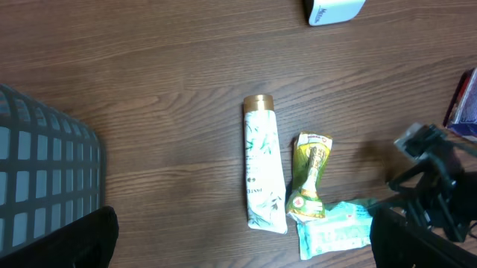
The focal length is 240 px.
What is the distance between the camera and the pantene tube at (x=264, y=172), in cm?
approximately 36 centimetres
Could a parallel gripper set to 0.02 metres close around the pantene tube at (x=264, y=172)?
no
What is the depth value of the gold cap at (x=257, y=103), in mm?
approximately 376 millimetres
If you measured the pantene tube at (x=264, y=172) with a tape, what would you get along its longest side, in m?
approximately 0.20 metres
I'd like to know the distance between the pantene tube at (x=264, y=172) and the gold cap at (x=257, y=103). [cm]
approximately 11 centimetres
